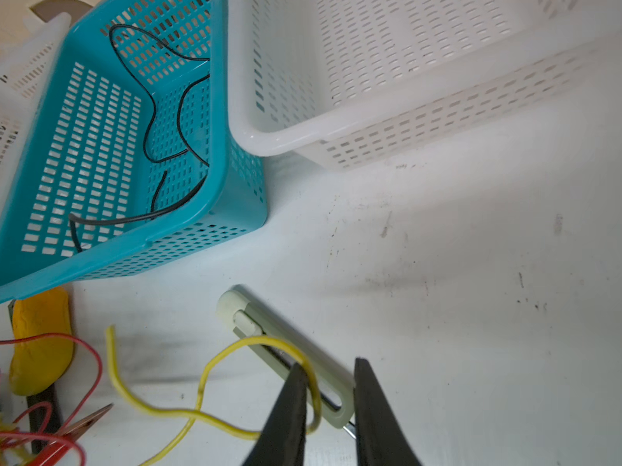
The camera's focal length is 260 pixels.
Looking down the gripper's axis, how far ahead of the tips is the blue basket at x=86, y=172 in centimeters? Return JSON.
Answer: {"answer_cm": 24.6}
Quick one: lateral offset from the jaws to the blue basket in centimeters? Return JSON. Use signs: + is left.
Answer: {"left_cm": 28.8}
